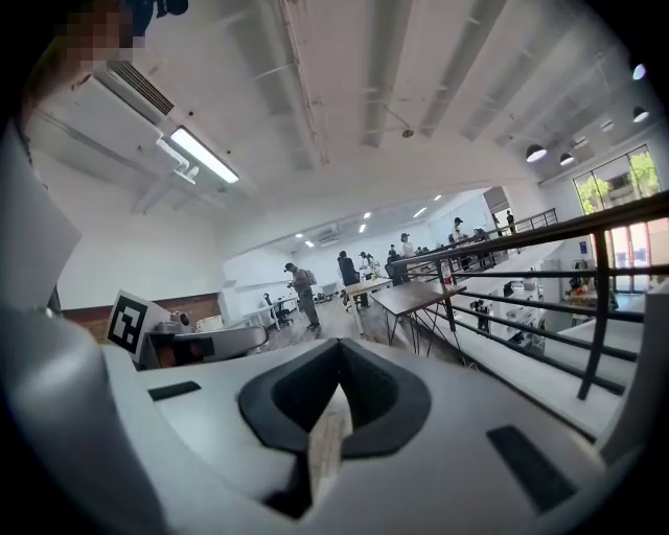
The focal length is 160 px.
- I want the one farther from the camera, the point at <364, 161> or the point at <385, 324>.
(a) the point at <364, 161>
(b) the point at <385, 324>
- a
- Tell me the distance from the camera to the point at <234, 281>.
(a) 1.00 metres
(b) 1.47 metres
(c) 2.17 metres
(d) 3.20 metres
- d
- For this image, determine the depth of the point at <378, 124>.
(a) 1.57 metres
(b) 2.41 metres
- b
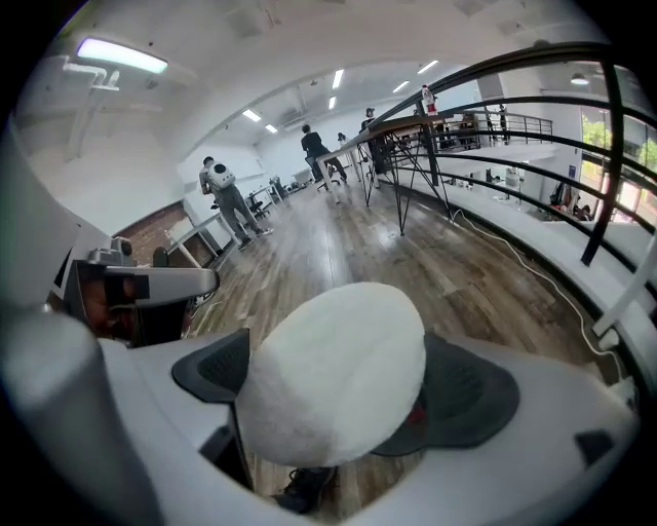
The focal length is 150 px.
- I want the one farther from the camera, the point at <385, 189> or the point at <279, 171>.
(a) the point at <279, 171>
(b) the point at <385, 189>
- a
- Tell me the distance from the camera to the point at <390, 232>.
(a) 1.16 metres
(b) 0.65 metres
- a
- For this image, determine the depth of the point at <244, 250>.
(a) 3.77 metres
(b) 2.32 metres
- b
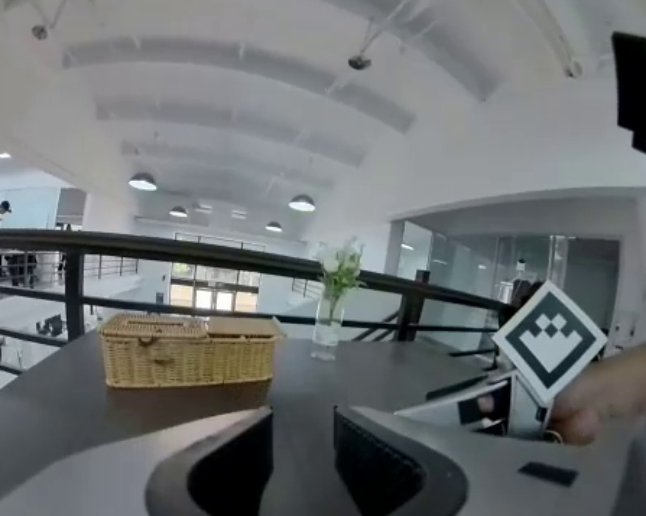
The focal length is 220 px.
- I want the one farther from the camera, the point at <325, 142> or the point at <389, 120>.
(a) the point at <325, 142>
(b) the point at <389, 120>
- a
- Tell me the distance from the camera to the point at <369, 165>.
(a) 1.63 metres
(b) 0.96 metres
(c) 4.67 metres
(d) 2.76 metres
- c
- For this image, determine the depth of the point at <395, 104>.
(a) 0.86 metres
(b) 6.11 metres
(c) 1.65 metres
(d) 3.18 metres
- d
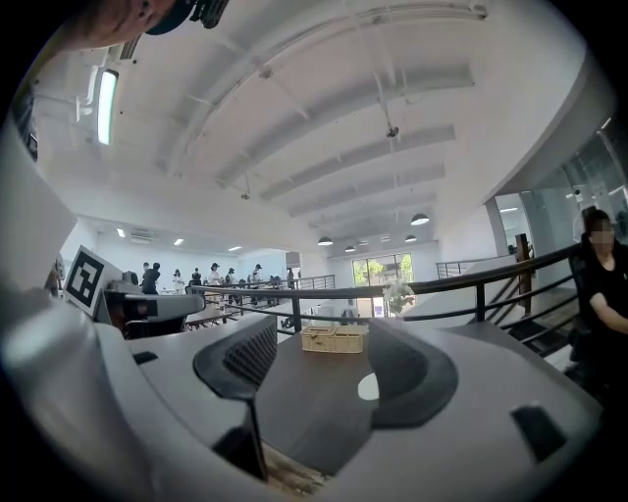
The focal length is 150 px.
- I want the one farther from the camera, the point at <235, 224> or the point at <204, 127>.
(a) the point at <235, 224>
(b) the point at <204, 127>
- a
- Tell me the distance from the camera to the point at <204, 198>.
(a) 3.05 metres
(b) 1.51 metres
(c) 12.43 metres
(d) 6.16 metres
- a
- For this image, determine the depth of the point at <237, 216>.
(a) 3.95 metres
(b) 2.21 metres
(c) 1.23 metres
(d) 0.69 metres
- a
